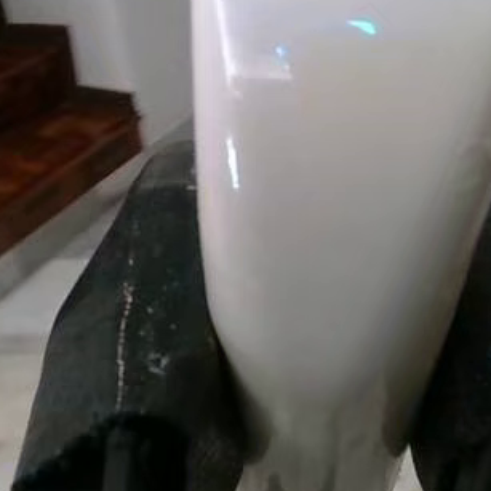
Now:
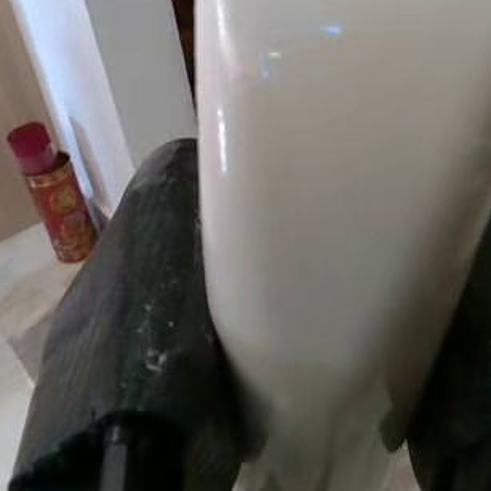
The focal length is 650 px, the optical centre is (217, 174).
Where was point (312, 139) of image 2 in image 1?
moved
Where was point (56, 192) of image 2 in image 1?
out of view
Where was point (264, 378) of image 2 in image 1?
moved
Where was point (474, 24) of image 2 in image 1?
moved
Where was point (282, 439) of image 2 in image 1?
on the gripper
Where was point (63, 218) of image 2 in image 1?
out of view
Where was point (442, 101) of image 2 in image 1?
moved
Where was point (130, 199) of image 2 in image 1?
on the gripper
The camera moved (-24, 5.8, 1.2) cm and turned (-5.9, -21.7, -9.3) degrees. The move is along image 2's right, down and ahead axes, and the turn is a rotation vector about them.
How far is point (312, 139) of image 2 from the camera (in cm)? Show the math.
Same point in image 1: it moved, so can't triangulate
Estimated depth ≈ 7.4 cm
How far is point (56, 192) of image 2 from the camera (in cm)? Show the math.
Same point in image 1: out of view, so can't triangulate
Estimated depth ≈ 130.0 cm
